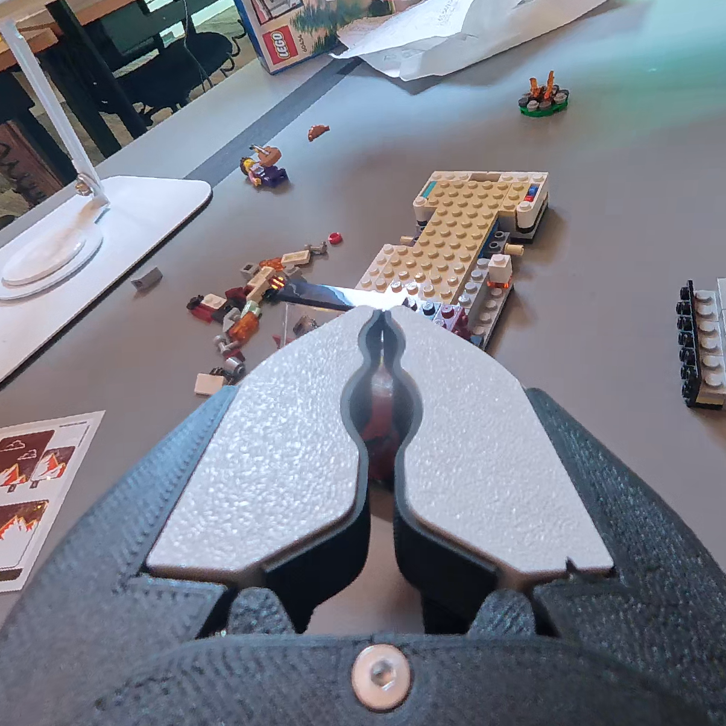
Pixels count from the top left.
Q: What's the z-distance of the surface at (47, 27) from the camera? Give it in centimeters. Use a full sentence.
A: Relative to the camera, the surface at (47, 27) sits at a depth of 133.0 cm.
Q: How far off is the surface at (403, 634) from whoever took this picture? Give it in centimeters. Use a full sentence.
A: From the viewpoint of this photo, the surface at (403, 634) is 14.8 cm away.
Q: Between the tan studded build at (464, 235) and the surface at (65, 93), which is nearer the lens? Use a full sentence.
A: Between the surface at (65, 93) and the tan studded build at (464, 235), the one that comes first in depth is the tan studded build at (464, 235).
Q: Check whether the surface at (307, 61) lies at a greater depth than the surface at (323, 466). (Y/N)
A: Y
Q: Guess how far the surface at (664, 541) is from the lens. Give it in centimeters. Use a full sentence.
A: In camera coordinates, the surface at (664, 541) has a depth of 6.7 cm.
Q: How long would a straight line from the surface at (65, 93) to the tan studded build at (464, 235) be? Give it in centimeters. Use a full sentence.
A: Measured point to point, the surface at (65, 93) and the tan studded build at (464, 235) are 196.5 cm apart.
